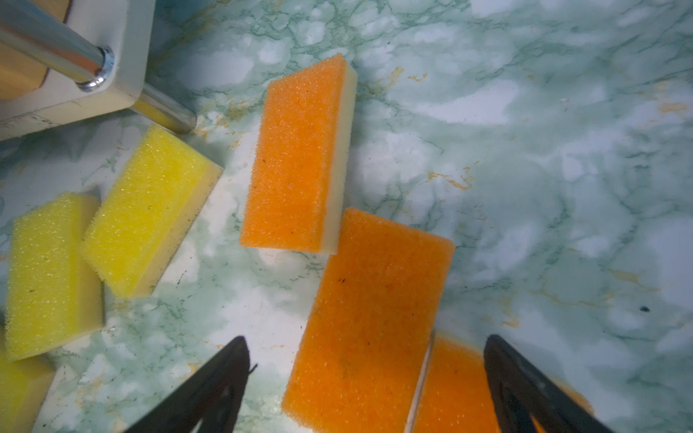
**How far does the camera sit from the bright-yellow foam sponge at (164,184) in metres? Round it.**
0.19 m

**Am I right that the bright-yellow foam sponge at (164,184) is wider than 0.04 m?**
yes

**Compute the depth of the orange foam sponge at (364,341) in camera coordinates. (in metres) Round it.**
0.13 m

